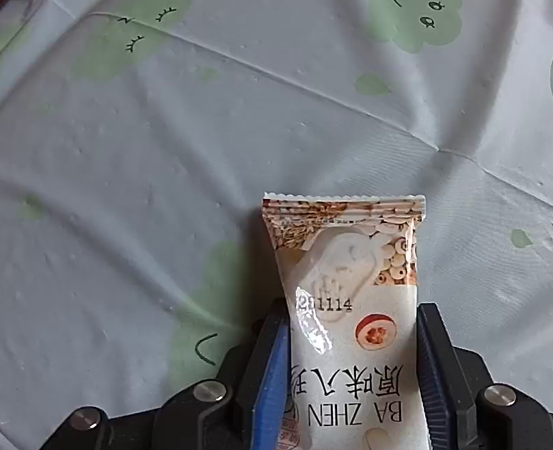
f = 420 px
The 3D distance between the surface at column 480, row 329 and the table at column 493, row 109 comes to 3.6 in.
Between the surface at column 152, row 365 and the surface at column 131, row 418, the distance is 1.6 in.
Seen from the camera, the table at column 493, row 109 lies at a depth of 5.9 in.
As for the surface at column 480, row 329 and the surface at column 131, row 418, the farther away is the surface at column 480, row 329.
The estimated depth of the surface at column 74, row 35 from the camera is 7.0 in.
